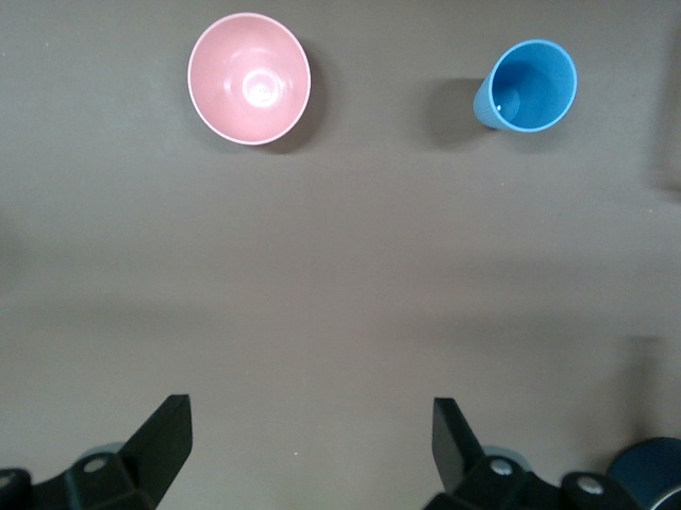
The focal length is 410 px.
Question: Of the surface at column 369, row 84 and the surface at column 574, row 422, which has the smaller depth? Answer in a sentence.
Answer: I'd say the surface at column 369, row 84.

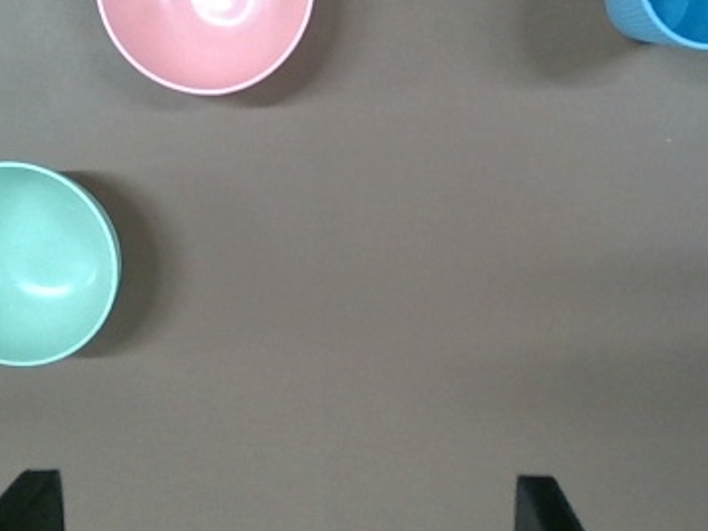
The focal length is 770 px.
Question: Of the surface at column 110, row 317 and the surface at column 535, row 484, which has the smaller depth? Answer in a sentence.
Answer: I'd say the surface at column 535, row 484.

